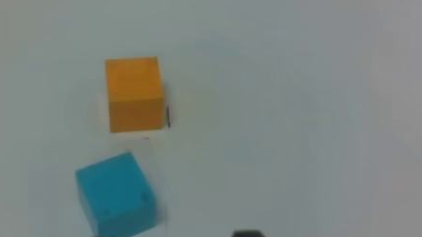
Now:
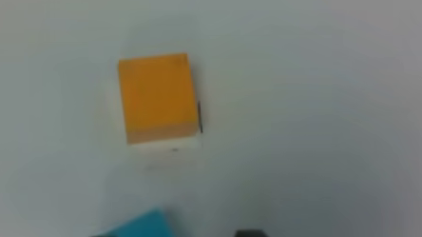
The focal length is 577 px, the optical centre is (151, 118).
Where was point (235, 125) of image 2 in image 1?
[195, 123]
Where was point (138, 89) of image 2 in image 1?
[119, 76]
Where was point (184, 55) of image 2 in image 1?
[155, 58]
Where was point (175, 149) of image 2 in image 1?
[147, 137]
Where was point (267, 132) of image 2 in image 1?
[220, 128]
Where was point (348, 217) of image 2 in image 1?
[286, 187]
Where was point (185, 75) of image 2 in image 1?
[155, 70]
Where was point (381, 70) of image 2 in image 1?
[307, 93]
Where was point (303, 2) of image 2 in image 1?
[247, 50]
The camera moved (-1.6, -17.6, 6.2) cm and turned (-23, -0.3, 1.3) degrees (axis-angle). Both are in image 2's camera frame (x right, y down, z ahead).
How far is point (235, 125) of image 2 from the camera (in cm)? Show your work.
Match in image 1: (195, 123)
Lens distortion: small
Corrected for the turn = (195, 123) rotated by (23, 0.3, -1.3) degrees = (199, -122)
Shift in y = -122 − 125 = -247 px
Pixels from centre = -122 − 118 = -240 px
Depth = (focal length × move down − pixels from centre × move ahead) / shift = (577 × (-17.6) − (-240) × 6.2) / (-247) = (-10155.2 − (-1488)) / (-247) = -8667.2 / (-247) = 35.1 cm
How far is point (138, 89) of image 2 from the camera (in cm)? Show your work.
Match in image 1: (119, 76)
Lens distortion: small
Corrected for the turn = (119, 76) rotated by (23, 0.3, -1.3) degrees = (114, -177)
Shift in y = -177 − 89 = -266 px
Pixels from centre = -177 − 118 = -295 px
Depth = (focal length × move down − pixels from centre × move ahead) / shift = (577 × (-17.6) − (-295) × 6.2) / (-266) = (-10155.2 − (-1829)) / (-266) = -8326.2 / (-266) = 31.3 cm
